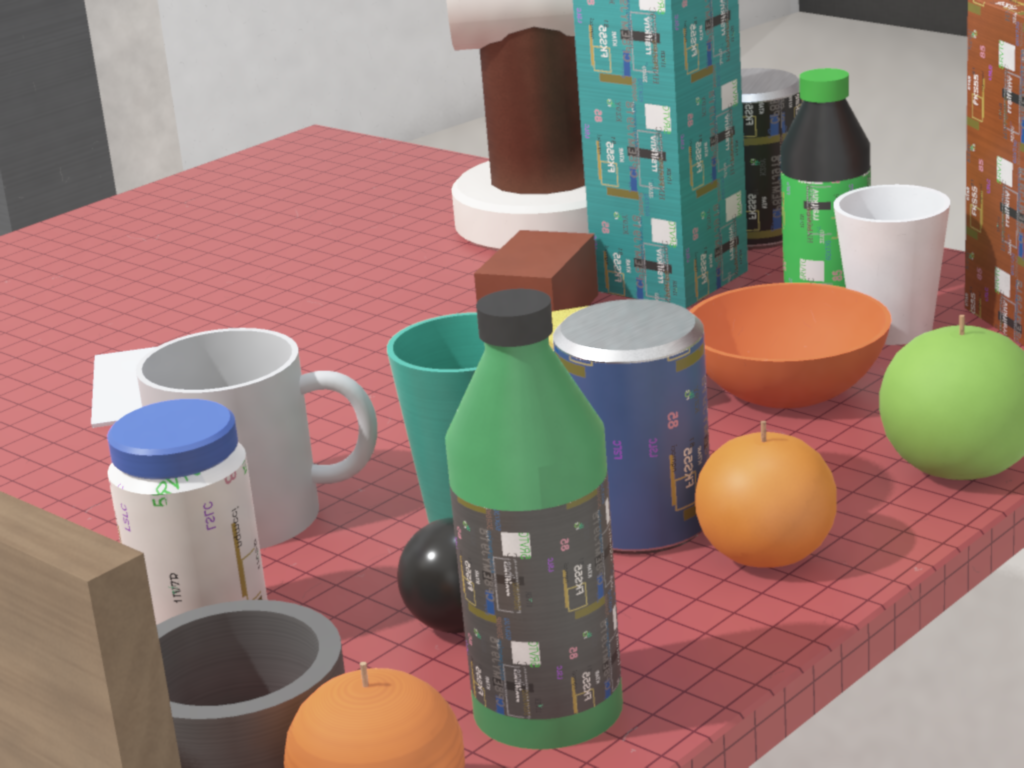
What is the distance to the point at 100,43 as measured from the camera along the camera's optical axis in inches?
89.28

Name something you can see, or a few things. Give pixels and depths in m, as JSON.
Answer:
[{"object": "bowl", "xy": [791, 335], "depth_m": 1.194}, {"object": "cup", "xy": [895, 251], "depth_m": 1.177}]

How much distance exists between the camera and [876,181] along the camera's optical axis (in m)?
3.535

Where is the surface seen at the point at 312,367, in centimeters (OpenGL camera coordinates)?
(-12.4, 1.0, -124.9)

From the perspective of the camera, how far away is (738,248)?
52.17 inches

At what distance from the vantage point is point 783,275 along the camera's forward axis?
1330 mm

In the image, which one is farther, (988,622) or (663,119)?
(988,622)

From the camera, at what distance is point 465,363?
41.21 inches

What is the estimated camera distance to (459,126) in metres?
4.060

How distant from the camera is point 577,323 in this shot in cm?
98.7

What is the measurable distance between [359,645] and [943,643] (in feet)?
4.303

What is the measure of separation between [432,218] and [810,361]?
0.474 m

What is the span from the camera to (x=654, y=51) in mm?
1229

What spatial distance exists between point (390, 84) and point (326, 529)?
295.6 cm

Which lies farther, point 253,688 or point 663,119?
point 663,119

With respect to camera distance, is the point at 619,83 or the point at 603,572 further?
the point at 619,83

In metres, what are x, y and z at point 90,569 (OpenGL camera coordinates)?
(-0.119, -0.052, -0.568)

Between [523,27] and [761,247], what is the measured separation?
0.221 m
